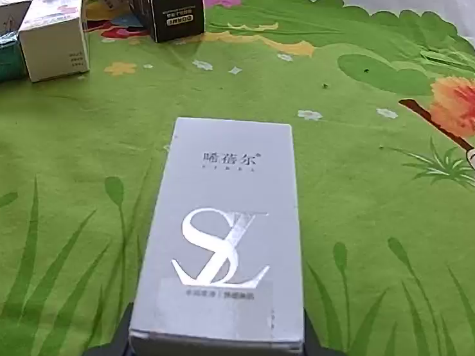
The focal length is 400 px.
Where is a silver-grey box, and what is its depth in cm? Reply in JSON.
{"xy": [220, 296], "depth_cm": 9.5}
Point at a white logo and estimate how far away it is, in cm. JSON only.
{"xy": [224, 247], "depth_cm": 10.5}
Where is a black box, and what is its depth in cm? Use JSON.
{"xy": [166, 0], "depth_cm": 24.5}
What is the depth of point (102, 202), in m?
0.163
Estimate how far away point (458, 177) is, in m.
0.180
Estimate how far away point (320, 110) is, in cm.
21.1
